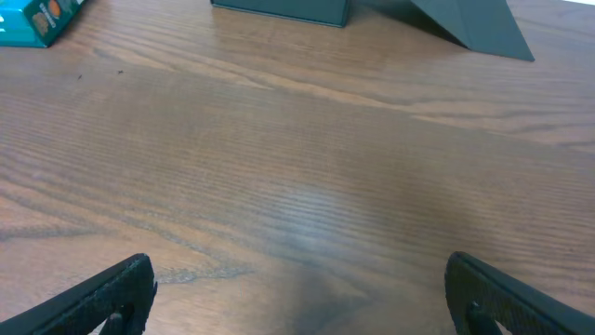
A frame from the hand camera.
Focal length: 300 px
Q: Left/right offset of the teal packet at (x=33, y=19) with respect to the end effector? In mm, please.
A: left 262 millimeters
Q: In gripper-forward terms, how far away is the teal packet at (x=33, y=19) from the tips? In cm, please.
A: 25.9 centimeters
